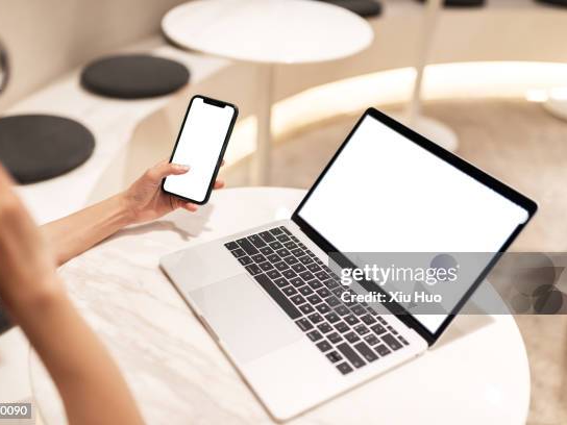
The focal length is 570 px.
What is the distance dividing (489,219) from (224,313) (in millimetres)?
377

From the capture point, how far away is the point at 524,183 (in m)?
2.55

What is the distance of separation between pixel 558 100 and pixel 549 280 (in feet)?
5.55

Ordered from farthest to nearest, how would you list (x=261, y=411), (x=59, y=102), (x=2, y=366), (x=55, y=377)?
(x=59, y=102), (x=2, y=366), (x=261, y=411), (x=55, y=377)

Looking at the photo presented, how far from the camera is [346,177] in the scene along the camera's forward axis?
94 cm

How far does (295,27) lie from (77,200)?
2.54 ft

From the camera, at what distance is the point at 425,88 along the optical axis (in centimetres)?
341

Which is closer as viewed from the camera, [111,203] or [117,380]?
[117,380]

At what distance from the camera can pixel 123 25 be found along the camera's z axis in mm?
2363

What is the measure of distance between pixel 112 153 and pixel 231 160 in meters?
0.97

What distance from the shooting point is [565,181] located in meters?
2.59

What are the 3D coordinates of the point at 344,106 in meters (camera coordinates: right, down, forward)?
(0.34, -0.59, 3.18)

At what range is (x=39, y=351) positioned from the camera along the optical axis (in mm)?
482

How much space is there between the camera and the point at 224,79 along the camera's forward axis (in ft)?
7.64

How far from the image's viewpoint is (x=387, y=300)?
81 cm

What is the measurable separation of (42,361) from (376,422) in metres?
0.37

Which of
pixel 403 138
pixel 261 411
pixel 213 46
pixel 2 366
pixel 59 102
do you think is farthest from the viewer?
pixel 59 102

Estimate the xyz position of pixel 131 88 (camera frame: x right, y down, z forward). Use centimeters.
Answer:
(-51, -42, 191)

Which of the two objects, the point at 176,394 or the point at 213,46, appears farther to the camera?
the point at 213,46

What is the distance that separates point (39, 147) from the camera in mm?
1535

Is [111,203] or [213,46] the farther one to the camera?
[213,46]

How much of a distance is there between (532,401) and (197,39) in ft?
4.38

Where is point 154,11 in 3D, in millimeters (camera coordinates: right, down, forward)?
(-570, -888, 2500)
